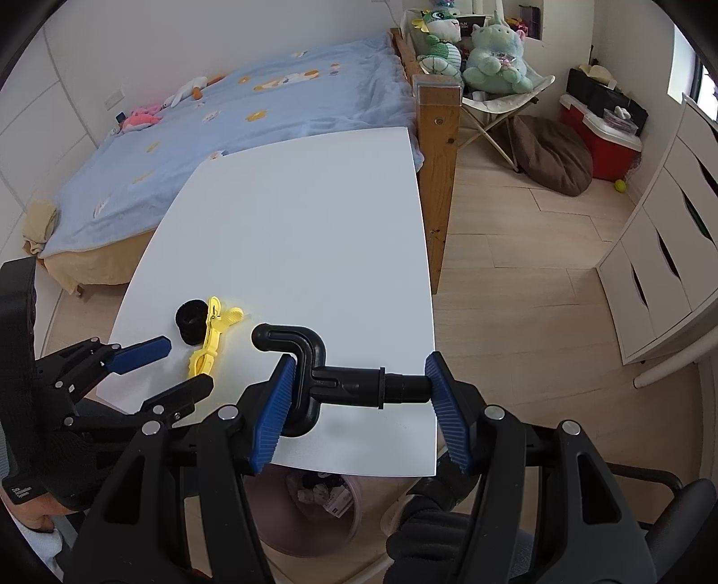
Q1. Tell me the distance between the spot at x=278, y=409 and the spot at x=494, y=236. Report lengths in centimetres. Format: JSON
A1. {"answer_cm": 87.9}

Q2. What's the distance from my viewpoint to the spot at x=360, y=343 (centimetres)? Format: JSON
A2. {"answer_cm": 18.5}

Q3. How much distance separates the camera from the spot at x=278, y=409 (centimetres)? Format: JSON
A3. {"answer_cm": 8.8}

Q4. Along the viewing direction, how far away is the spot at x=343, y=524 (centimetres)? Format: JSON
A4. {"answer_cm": 40.4}

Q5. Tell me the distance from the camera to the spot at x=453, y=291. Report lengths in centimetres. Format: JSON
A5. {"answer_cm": 72.6}

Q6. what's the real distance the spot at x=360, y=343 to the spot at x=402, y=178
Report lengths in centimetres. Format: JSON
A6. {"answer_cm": 17.9}

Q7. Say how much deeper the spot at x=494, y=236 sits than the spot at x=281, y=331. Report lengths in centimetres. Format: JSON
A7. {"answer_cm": 68.0}

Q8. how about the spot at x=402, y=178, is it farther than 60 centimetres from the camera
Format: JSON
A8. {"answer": false}

